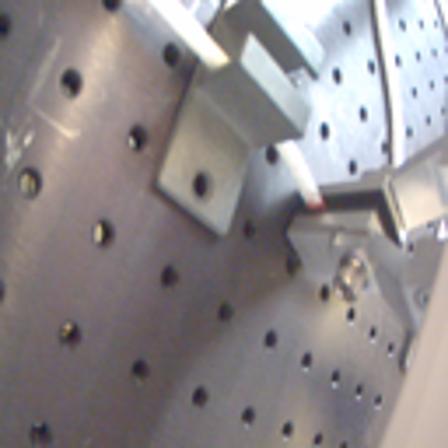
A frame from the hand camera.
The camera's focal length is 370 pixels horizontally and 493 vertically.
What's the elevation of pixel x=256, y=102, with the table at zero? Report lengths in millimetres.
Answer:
21 mm
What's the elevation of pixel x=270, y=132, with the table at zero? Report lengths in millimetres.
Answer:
17 mm
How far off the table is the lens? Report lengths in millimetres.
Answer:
104 mm
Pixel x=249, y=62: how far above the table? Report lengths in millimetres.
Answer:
28 mm
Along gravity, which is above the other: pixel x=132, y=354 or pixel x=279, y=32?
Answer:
Pixel x=279, y=32
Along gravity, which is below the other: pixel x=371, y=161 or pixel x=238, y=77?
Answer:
Pixel x=371, y=161
